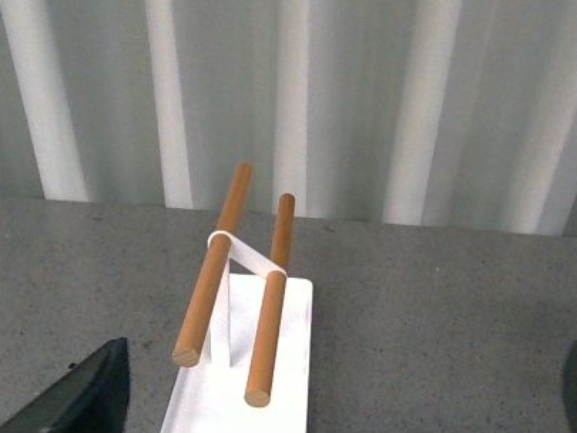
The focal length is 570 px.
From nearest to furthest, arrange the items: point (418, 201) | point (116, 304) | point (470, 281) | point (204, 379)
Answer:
point (204, 379), point (116, 304), point (470, 281), point (418, 201)

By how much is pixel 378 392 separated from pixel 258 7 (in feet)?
1.32

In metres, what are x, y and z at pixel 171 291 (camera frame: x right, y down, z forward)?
(-0.116, 0.074, 0.561)

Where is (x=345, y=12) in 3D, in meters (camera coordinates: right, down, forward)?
(0.058, -0.207, 0.585)

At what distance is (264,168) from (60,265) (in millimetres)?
254

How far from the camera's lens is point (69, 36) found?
0.62m

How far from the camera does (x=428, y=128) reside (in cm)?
62.6

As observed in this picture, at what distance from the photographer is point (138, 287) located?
0.57m

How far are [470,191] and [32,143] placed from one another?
53.2cm

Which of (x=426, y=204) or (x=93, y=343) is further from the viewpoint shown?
(x=426, y=204)

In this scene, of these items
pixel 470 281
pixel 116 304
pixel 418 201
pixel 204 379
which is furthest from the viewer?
pixel 418 201

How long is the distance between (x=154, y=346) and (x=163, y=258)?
0.14 metres

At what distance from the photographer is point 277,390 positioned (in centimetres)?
44.9

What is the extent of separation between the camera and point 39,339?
1.617ft

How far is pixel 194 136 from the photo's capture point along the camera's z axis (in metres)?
0.65

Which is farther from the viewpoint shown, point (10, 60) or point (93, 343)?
point (10, 60)

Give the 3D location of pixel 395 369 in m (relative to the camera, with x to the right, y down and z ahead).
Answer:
(0.091, 0.131, 0.479)

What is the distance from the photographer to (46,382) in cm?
44.8

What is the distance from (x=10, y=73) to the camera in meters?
0.66

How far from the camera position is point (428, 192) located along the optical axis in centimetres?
67.1

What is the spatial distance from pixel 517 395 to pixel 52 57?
1.874 feet

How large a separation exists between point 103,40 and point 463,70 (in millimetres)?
389

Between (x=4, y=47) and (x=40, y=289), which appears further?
(x=4, y=47)
